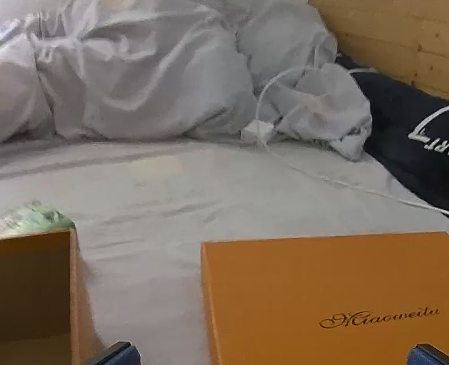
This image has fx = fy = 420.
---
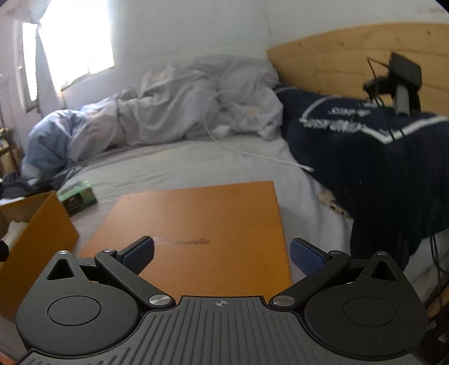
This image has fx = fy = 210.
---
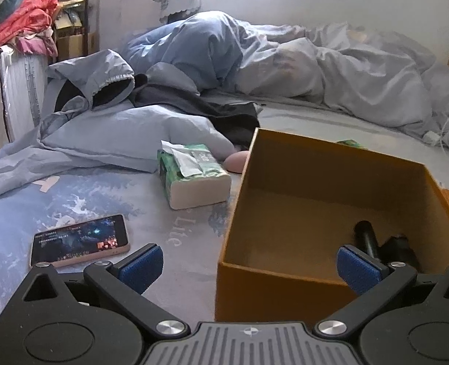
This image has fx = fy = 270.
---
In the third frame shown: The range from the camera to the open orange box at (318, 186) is 40 centimetres.
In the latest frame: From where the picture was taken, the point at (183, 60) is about 76 centimetres away.
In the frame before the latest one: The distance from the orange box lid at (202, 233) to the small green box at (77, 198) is 37 centimetres.
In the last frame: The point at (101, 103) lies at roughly 53 centimetres from the camera.
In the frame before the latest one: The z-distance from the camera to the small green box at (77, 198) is 42 centimetres.
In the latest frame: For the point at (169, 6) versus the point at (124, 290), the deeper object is the point at (169, 6).
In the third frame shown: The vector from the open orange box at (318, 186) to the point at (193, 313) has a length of 26 centimetres.
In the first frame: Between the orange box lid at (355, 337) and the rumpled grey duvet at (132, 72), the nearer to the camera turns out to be the orange box lid.
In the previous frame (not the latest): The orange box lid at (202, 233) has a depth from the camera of 25 centimetres.
